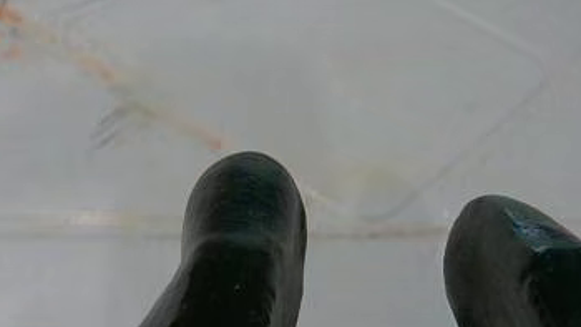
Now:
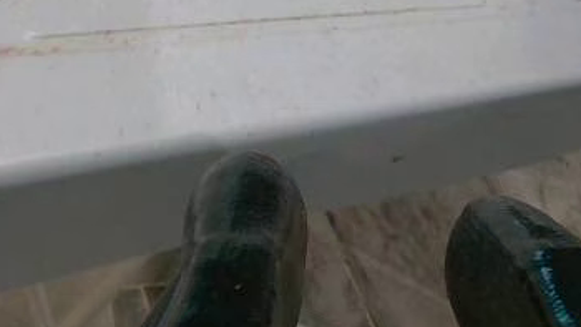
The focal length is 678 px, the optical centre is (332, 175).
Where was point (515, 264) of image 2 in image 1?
on the gripper
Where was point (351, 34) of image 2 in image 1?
out of view
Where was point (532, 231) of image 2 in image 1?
on the gripper
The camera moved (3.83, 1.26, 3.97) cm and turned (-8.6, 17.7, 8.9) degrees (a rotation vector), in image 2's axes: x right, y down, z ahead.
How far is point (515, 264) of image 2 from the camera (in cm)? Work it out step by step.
Same point in image 1: it moves with the camera, so can't triangulate
Depth by eye ≈ 7.5 cm
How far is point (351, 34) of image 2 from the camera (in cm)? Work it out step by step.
Same point in image 1: out of view, so can't triangulate
Depth by eye ≈ 17.4 cm
